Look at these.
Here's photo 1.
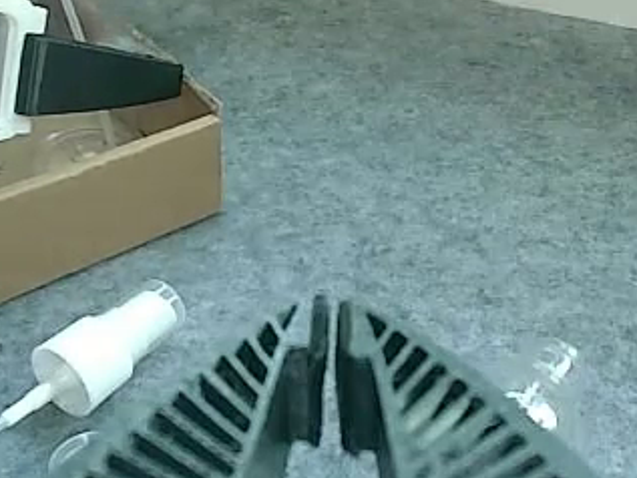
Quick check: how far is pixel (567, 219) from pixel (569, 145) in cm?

4.7cm.

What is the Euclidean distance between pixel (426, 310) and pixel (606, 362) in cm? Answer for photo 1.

5.7cm.

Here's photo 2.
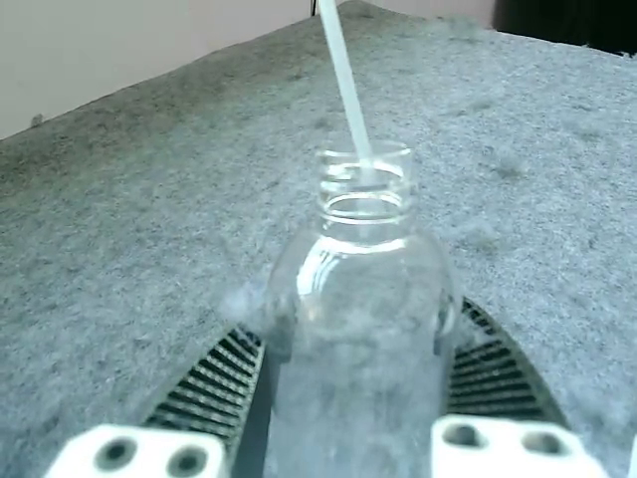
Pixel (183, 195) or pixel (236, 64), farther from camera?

Pixel (236, 64).

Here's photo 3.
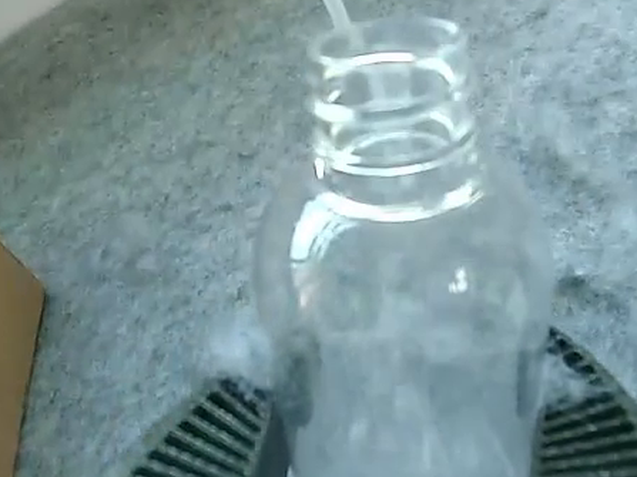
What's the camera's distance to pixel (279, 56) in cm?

31.6cm.

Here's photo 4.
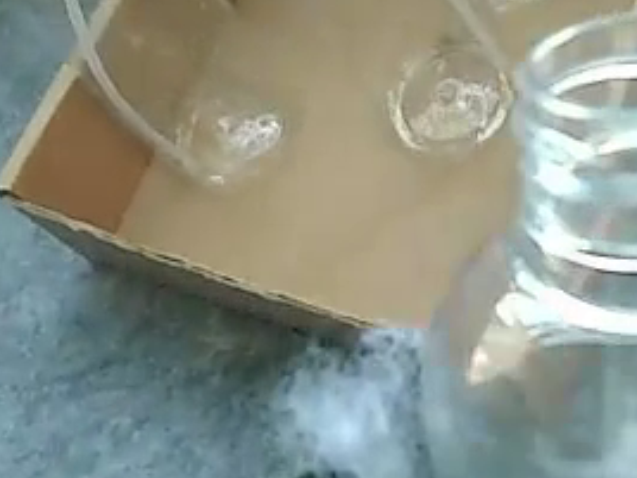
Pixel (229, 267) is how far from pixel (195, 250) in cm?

1.3cm.

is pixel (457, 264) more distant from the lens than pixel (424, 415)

Yes.

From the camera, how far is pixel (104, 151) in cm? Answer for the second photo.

37.5cm.

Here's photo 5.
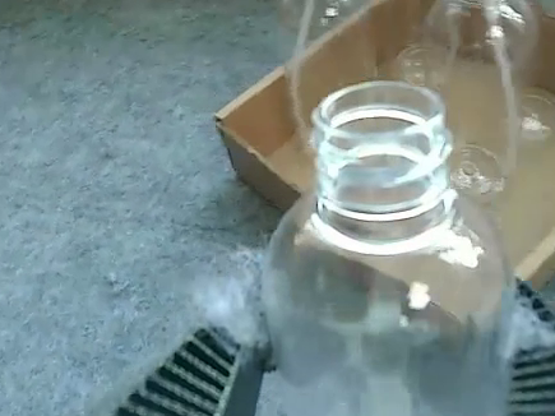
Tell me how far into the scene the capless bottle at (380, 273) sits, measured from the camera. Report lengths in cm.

9.9cm.

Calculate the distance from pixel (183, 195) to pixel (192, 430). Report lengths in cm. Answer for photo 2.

26.2cm.

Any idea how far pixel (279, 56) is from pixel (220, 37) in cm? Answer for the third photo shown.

4.2cm.

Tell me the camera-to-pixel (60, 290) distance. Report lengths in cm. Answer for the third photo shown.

25.9cm.

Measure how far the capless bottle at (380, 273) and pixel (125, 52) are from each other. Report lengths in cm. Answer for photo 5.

33.0cm.

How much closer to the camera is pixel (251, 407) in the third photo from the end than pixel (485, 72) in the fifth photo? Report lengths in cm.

10.5cm.

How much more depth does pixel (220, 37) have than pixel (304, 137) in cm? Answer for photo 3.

6.0cm.

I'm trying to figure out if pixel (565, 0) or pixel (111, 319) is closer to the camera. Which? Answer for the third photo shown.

Pixel (111, 319).

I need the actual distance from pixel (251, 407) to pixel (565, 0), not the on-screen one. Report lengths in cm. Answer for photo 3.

25.5cm.

